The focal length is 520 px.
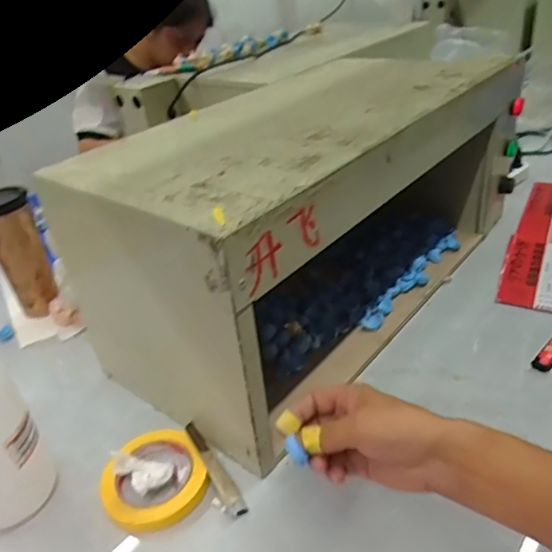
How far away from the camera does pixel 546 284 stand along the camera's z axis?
0.72 m

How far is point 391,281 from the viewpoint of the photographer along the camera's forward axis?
0.74 m

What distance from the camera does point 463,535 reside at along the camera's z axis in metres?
0.46

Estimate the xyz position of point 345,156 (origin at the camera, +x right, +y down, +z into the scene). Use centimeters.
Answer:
(6.5, -11.1, 48.1)

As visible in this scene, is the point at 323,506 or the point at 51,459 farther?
the point at 51,459

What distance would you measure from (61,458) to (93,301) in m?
0.18

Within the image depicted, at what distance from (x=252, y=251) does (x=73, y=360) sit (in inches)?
16.18

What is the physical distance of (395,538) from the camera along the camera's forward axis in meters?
0.46

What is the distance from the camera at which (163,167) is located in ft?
1.70

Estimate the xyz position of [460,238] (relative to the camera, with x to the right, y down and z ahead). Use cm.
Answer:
(30.4, -6.2, 84.8)

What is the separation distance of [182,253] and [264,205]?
7.7cm

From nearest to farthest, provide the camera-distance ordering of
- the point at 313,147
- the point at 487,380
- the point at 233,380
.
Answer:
1. the point at 233,380
2. the point at 313,147
3. the point at 487,380

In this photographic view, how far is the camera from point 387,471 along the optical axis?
0.42 meters

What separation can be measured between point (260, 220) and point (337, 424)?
0.592 feet

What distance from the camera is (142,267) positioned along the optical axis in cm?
46.6

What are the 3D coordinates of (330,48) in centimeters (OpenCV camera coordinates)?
(11.1, -46.2, 104.5)

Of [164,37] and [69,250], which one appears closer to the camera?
[69,250]

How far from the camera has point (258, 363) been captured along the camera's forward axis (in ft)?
1.51

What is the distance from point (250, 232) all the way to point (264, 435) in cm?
21.1

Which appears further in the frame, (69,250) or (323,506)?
(69,250)

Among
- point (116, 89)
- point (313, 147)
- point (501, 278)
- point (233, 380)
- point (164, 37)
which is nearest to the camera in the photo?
point (233, 380)

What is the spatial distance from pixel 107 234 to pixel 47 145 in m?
1.79

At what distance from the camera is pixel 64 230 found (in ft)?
1.76
